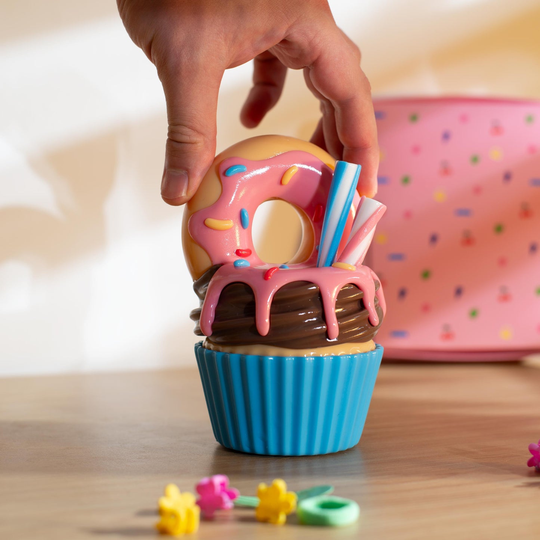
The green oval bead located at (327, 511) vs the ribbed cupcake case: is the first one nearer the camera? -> Yes.
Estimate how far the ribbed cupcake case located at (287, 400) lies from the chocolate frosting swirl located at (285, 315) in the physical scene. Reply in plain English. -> The real-world distance between the chocolate frosting swirl located at (285, 315) and the ribbed cupcake case located at (287, 400) is approximately 4.4 cm.
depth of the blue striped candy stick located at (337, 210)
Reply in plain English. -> Looking through the camera, the blue striped candy stick located at (337, 210) is about 49.9 cm away.
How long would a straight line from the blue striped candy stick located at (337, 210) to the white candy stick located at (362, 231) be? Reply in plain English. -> The estimated distance from the white candy stick located at (362, 231) to the blue striped candy stick located at (337, 210) is 1.7 cm.
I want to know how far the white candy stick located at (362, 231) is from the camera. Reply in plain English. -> The depth of the white candy stick located at (362, 231) is 50.1 cm.
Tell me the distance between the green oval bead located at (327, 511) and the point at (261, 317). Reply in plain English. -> Going straight from the green oval bead located at (327, 511) to the point at (261, 317) covers 10.7 cm.
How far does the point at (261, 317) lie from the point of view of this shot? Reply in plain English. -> The estimated depth of the point at (261, 317) from the camera is 47.4 cm.
